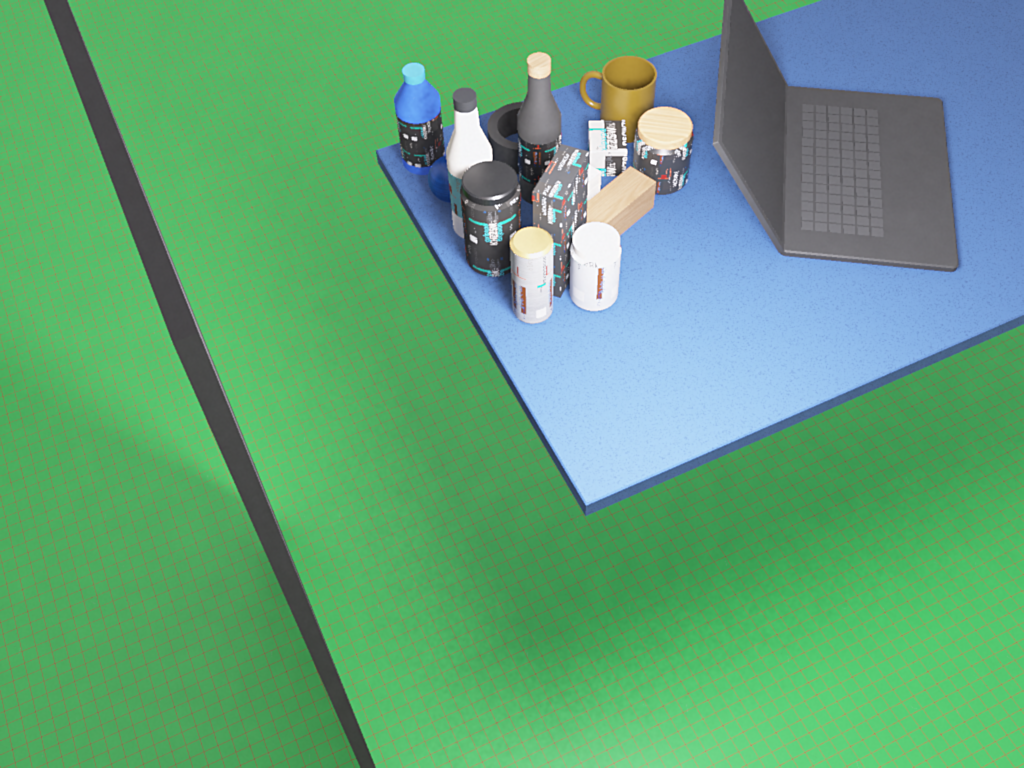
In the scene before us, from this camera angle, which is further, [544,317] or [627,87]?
[627,87]

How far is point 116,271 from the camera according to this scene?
2.75m

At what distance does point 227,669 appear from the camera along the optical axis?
214.0 centimetres

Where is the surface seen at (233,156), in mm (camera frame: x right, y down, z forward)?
(-739, -604, 2978)

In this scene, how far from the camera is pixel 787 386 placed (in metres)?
1.41

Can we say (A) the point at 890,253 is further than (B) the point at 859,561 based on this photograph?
No

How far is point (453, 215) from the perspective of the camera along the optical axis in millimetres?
1558

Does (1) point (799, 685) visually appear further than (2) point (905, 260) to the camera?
Yes

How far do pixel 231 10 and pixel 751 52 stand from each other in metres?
2.21

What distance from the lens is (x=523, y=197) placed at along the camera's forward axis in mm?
1613

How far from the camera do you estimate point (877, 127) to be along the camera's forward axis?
1667 millimetres

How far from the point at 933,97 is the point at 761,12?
1.71m

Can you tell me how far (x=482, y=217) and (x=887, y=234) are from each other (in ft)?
1.85

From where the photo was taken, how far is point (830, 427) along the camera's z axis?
2425mm

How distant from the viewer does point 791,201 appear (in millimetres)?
1584

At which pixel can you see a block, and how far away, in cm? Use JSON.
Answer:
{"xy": [622, 201], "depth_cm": 153.9}

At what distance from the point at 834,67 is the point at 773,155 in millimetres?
294

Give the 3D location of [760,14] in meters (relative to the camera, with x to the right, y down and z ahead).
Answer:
(0.725, -1.077, 3.272)
